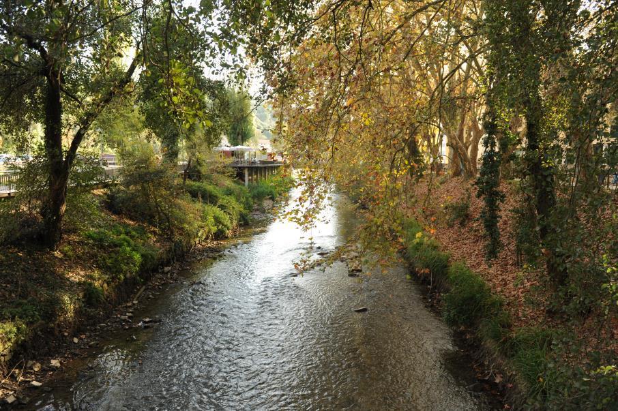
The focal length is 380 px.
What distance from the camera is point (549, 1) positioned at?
4227 mm

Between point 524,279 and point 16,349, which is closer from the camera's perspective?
point 16,349

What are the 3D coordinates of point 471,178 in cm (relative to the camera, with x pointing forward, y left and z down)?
(1842, -781, -132)

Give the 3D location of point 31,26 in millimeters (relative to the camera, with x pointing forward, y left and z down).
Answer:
(5598, 4062, -2628)

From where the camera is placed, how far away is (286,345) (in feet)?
27.6

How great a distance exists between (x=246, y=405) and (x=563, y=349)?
488 centimetres

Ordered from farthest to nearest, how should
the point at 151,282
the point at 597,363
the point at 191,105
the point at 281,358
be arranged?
the point at 151,282
the point at 281,358
the point at 191,105
the point at 597,363

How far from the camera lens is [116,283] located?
1030 cm

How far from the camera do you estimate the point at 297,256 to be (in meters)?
15.4

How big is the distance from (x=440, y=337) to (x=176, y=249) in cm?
987

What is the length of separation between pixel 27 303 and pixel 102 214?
215 inches

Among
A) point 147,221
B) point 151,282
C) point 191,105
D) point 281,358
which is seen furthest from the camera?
point 147,221

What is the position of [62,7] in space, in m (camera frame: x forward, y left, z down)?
(3.36, 2.17, -1.74)

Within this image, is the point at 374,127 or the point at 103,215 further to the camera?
the point at 103,215

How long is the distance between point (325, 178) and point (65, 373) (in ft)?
19.9

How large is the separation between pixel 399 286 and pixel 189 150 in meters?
13.6

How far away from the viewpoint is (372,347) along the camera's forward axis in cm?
818

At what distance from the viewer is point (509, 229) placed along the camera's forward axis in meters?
11.6

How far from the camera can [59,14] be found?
3396 millimetres

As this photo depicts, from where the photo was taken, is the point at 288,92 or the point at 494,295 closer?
the point at 288,92

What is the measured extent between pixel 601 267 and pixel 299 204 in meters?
6.10

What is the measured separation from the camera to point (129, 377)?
23.2ft

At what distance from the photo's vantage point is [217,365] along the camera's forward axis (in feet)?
24.9
